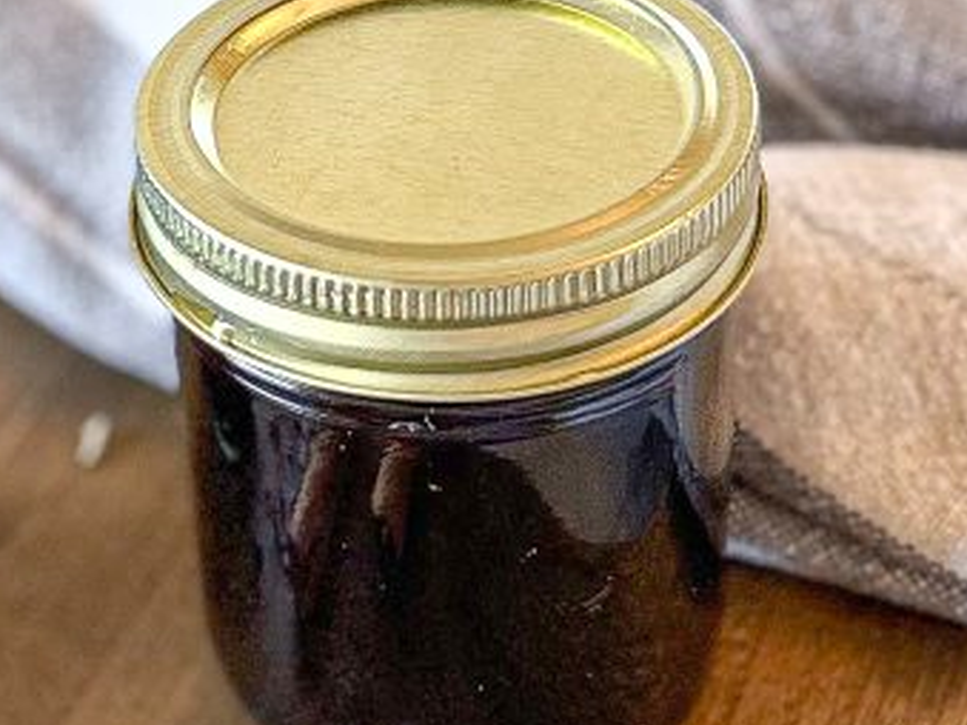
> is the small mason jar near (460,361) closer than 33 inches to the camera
Yep.
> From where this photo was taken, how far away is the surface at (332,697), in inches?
22.2 inches.
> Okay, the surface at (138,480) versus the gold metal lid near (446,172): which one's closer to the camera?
The gold metal lid near (446,172).
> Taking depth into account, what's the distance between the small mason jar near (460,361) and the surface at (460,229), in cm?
1.6 centimetres.
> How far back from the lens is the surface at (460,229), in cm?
51.9 centimetres.
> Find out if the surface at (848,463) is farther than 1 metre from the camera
Nope.
